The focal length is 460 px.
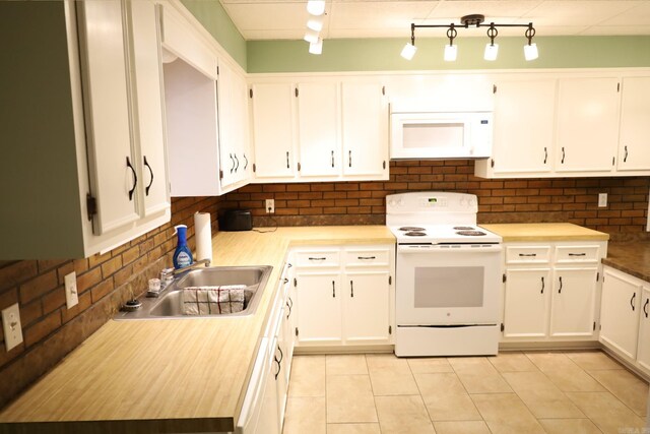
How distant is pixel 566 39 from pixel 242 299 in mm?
3216

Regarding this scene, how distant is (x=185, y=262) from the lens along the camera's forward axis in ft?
8.03

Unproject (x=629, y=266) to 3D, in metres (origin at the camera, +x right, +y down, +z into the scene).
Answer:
(2.07, 0.34, 3.14)

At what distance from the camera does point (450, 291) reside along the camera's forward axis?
3369 mm

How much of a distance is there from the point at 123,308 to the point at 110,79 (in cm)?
109

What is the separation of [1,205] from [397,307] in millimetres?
2793

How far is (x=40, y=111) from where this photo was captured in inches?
39.6

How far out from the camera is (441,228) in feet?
12.4

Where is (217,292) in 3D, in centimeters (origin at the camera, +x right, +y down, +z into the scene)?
(-52, 37, 224)

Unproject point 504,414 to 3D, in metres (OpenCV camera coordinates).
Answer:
(1.05, 1.16, 2.71)

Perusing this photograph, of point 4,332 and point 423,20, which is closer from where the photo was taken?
point 4,332

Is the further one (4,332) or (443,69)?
(443,69)

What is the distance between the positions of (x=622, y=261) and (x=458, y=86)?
1.73 metres

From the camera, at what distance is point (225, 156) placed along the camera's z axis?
2.64m

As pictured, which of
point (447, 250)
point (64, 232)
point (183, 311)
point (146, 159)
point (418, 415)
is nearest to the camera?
point (64, 232)

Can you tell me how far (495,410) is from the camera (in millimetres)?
2756

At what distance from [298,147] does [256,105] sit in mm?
451

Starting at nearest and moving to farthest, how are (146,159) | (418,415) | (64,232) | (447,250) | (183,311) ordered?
(64,232)
(146,159)
(183,311)
(418,415)
(447,250)

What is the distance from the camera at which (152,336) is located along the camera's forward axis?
1662mm

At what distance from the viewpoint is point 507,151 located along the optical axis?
141 inches

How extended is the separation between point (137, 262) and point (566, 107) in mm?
3233

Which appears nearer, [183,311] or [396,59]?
[183,311]

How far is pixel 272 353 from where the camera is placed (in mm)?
2010
